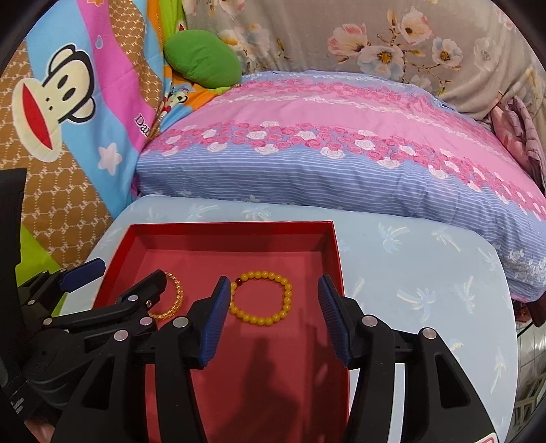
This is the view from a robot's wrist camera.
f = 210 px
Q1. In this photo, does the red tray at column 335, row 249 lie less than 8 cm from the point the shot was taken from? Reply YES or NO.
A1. NO

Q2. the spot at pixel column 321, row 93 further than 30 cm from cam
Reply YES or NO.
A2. YES

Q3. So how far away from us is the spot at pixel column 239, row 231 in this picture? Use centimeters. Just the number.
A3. 21.4

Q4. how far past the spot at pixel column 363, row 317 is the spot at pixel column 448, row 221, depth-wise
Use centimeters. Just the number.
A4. 17.9

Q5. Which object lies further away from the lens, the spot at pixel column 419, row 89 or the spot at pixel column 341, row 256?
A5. spot at pixel column 419, row 89

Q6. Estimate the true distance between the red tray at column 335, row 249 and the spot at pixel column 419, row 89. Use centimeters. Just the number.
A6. 92.2

